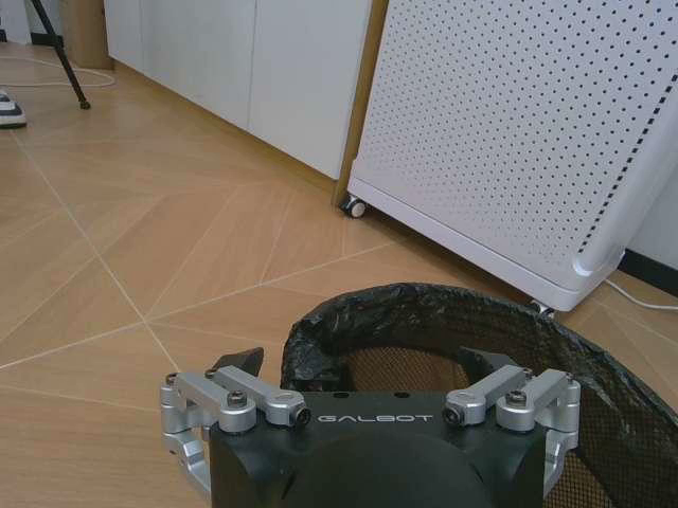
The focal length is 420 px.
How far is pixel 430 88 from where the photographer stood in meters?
0.79

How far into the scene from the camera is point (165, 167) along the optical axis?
43.65 inches

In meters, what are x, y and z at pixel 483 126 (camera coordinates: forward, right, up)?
(0.737, 0.255, 0.236)

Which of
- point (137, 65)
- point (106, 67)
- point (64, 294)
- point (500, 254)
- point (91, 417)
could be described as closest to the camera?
point (91, 417)

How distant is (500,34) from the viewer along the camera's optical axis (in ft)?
2.22

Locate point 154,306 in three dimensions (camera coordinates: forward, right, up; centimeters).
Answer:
(64.7, -28.7, -7.3)

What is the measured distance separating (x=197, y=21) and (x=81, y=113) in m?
0.50

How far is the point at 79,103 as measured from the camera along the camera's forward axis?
141.5 centimetres

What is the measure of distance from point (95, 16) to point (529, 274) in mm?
2100

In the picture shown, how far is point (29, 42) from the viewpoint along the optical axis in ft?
7.06

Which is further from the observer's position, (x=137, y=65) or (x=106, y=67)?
(x=106, y=67)

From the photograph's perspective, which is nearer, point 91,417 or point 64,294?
point 91,417

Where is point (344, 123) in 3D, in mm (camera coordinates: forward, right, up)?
(962, 12, 313)

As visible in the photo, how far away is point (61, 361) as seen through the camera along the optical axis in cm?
52.9

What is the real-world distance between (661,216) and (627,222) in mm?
407

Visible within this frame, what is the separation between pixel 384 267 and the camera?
34.14 inches

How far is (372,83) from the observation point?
900mm

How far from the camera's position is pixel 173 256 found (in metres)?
0.77

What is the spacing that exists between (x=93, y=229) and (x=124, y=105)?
0.94 metres

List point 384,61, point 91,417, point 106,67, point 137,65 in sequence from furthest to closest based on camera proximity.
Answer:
1. point 106,67
2. point 137,65
3. point 384,61
4. point 91,417

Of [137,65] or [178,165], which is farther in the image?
[137,65]

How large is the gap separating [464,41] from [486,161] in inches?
8.29

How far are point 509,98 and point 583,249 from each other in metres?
0.28
